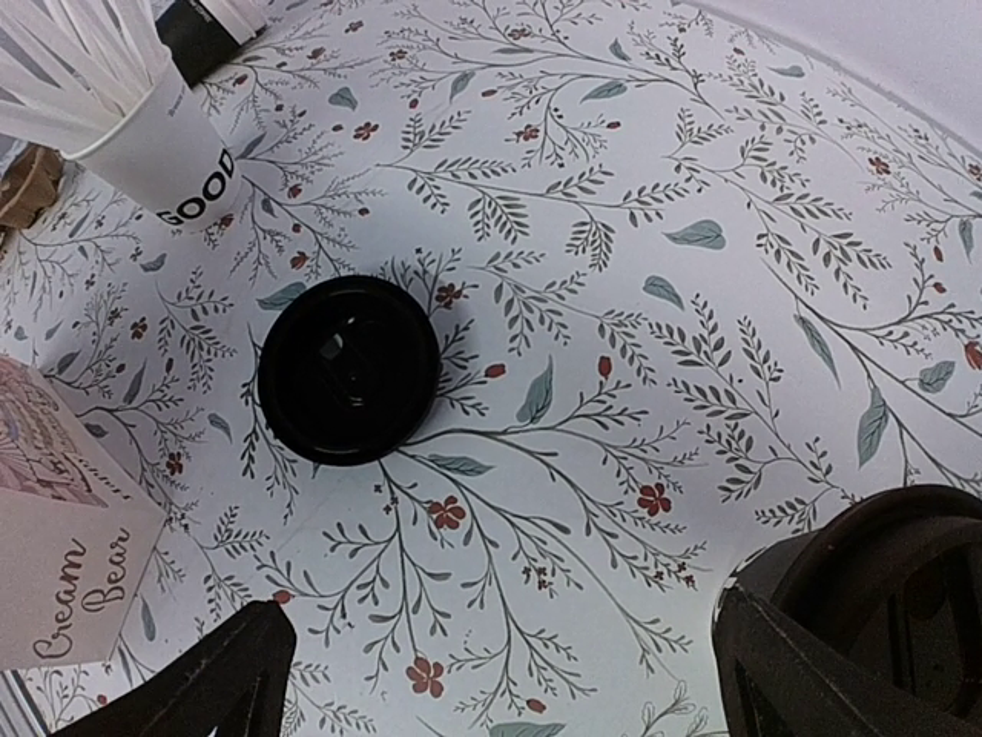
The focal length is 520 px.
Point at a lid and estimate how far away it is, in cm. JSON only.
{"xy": [349, 364], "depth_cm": 24.7}
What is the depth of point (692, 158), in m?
0.26
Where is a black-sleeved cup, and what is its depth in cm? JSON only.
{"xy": [206, 31], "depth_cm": 33.1}
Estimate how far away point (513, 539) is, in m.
0.21
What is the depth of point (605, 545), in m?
0.21
